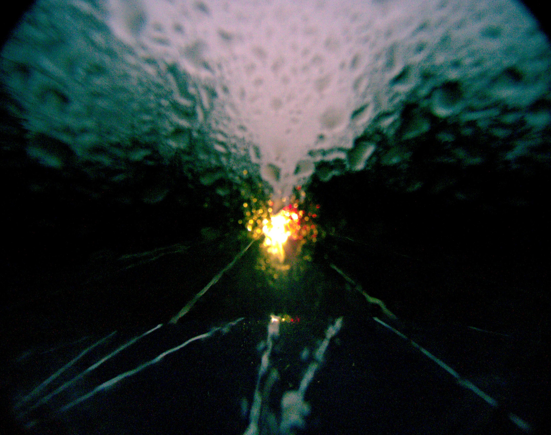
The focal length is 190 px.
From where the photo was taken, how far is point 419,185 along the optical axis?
894 inches

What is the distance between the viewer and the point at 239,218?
41222mm

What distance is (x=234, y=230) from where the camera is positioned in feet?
93.0

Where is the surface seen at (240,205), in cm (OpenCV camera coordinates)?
(-885, -336, 4697)

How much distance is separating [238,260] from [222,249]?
4.08m

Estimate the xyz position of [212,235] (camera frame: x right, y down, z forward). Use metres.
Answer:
(-7.39, 1.80, 22.27)

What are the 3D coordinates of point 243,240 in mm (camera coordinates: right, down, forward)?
(-2564, 1671, 15141)

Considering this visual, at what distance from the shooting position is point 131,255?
420 inches

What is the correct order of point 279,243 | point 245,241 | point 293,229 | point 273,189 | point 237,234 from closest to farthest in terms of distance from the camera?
point 279,243 → point 245,241 → point 237,234 → point 293,229 → point 273,189

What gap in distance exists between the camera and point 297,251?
9311mm

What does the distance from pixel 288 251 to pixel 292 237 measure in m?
6.12

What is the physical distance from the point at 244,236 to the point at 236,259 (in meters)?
11.0

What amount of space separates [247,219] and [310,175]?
30928 mm

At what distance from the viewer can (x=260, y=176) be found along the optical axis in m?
45.4

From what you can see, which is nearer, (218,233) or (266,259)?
(266,259)

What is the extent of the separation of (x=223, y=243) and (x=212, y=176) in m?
13.9

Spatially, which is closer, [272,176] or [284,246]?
[284,246]

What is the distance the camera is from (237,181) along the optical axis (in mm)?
33277

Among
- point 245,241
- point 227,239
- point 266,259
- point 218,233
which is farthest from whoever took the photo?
point 218,233

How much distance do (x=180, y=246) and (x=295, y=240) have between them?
8.28 metres

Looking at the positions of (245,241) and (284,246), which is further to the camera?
(245,241)

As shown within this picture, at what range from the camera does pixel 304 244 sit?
38.3 feet

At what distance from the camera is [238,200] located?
1599 inches
